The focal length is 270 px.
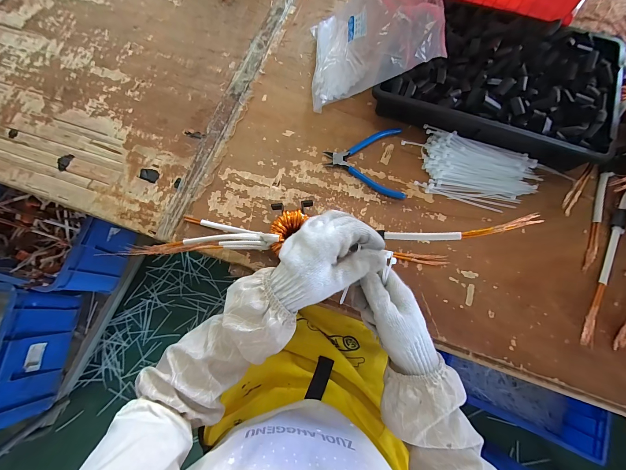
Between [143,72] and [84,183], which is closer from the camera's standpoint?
[84,183]

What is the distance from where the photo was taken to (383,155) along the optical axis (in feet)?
1.56

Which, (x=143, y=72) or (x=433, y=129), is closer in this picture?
(x=433, y=129)

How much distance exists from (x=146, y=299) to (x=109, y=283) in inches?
7.54

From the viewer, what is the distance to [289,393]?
431 mm

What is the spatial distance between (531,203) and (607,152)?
0.11m

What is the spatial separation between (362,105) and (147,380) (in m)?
0.53

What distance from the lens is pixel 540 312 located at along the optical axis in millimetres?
400

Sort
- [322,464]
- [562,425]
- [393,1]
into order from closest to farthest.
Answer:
[322,464] → [393,1] → [562,425]

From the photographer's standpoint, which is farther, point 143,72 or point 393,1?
point 143,72

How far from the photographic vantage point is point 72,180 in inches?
18.46

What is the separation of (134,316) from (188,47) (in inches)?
40.69

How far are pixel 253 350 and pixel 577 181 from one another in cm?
53.9

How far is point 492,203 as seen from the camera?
45.0 cm

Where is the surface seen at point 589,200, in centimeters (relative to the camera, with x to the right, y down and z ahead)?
(45.7, -5.6, 44.6)

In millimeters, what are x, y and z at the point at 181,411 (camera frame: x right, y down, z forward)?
(-143, 192, 295)

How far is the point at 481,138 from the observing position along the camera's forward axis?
443 millimetres

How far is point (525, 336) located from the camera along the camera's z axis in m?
0.39

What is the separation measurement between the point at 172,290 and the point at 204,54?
92.9 cm

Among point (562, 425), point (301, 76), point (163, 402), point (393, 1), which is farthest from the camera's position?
point (562, 425)

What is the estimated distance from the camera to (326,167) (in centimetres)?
47.0

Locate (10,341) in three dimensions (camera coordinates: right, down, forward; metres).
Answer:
(-0.846, 0.299, 0.760)

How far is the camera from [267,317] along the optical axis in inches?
11.13
